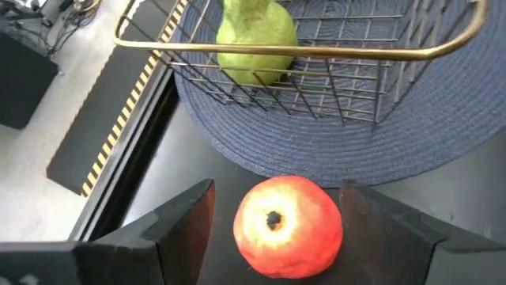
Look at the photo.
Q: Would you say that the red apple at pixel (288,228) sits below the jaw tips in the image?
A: yes
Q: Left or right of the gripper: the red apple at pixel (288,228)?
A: right
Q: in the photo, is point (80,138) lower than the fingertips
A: no
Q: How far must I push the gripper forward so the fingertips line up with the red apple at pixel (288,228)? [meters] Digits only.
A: 0.033
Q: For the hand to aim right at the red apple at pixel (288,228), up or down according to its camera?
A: down
